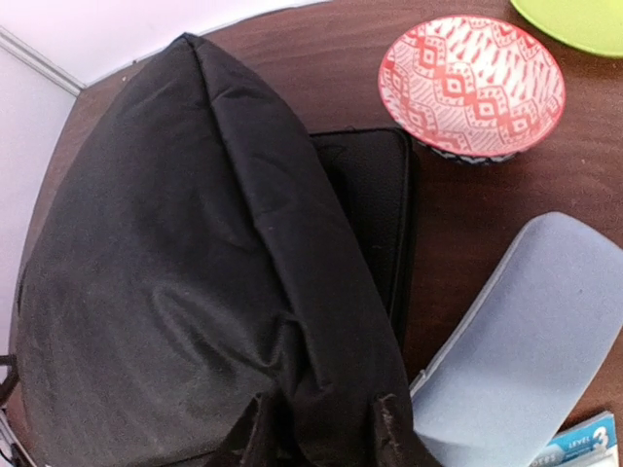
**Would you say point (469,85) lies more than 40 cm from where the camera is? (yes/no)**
No.

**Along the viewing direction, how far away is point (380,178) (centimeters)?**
19.2 cm.

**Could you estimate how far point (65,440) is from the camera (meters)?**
0.166 m.

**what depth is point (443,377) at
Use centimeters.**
14.8 cm.

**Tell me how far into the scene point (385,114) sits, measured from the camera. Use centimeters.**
24.6 cm.

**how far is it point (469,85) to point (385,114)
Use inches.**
2.8 in.

